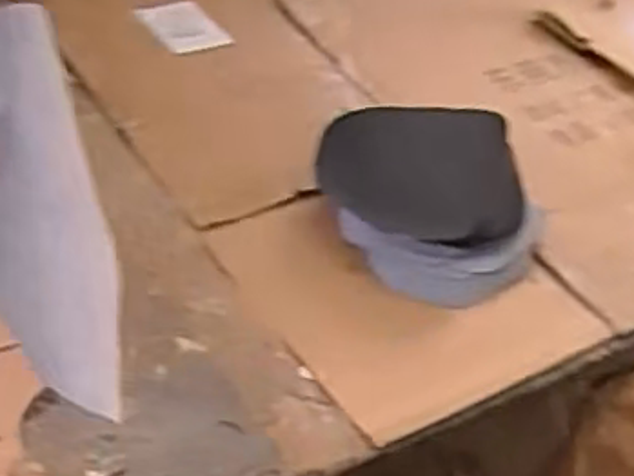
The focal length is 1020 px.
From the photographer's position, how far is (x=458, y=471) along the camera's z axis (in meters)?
1.675

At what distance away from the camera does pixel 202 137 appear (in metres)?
1.614

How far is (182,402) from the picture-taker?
1.027 metres

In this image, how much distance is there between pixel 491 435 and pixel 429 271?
0.530 metres

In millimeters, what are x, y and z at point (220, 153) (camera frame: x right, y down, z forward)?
(-152, -133, 1608)

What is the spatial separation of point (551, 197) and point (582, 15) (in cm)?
54.2

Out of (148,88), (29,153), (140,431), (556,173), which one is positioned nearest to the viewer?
(29,153)

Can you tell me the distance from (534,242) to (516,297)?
0.078 metres

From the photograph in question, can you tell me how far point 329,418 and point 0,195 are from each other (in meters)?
0.636

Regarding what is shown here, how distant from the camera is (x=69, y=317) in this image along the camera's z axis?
0.468 meters

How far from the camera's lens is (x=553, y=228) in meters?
1.393

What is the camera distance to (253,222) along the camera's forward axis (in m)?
1.289

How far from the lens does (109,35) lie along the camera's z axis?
166.6 centimetres

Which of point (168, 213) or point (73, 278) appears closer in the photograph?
point (73, 278)

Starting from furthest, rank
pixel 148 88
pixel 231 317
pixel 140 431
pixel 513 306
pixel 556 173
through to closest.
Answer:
pixel 148 88 → pixel 556 173 → pixel 513 306 → pixel 231 317 → pixel 140 431

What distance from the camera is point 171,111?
1625 millimetres

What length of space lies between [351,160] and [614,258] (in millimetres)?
350

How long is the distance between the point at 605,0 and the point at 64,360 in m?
1.655

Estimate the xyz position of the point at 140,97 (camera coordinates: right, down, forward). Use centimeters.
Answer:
(-28.4, -22.7, 164.2)

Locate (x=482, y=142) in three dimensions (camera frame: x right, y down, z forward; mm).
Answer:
(215, -124, 1340)

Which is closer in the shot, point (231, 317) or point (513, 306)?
point (231, 317)

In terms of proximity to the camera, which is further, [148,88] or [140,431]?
[148,88]

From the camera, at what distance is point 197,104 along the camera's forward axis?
1.610m
